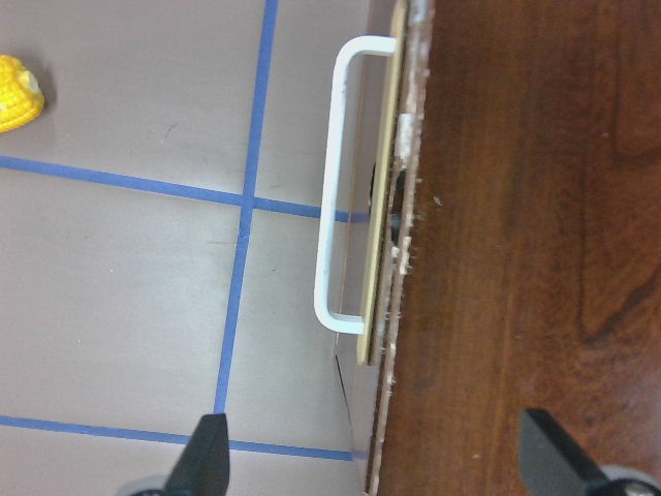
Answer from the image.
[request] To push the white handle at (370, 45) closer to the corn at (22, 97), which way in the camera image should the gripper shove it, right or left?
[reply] Left
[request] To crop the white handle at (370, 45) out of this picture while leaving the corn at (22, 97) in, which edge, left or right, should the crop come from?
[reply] Right
